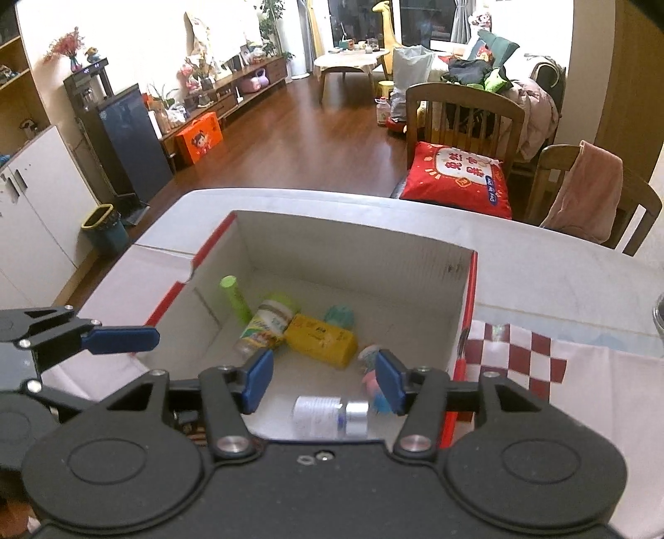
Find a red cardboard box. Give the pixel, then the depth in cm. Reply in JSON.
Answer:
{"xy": [471, 290], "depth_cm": 24.0}

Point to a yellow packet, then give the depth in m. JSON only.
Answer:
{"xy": [322, 340], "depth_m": 0.314}

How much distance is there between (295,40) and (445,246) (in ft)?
15.532

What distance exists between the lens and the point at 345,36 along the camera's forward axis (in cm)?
342.3

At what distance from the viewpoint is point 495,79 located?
3.937 feet

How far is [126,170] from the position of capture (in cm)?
178.3

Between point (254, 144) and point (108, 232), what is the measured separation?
1436 mm

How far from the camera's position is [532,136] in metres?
1.274

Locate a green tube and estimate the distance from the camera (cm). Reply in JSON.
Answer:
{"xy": [235, 292], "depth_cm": 32.2}

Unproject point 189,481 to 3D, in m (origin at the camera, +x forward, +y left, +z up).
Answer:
(0.042, 0.024, -0.035)

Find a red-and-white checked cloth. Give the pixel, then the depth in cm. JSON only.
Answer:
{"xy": [515, 353], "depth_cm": 29.2}

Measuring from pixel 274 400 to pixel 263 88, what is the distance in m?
3.926

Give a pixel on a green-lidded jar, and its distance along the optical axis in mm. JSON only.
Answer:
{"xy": [266, 326], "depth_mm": 319}

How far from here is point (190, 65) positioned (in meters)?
2.296

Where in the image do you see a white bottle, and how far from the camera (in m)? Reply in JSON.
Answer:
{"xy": [330, 417], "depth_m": 0.254}

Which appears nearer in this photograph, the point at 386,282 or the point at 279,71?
the point at 386,282

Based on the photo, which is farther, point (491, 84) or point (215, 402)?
point (491, 84)

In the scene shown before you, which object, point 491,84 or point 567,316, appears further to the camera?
point 491,84

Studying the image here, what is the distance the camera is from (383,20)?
305.3 cm

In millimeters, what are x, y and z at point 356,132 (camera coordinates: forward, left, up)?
(2348, -260, 1252)

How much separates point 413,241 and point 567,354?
24.6cm

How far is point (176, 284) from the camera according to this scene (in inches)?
11.41

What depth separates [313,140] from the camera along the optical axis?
2332mm
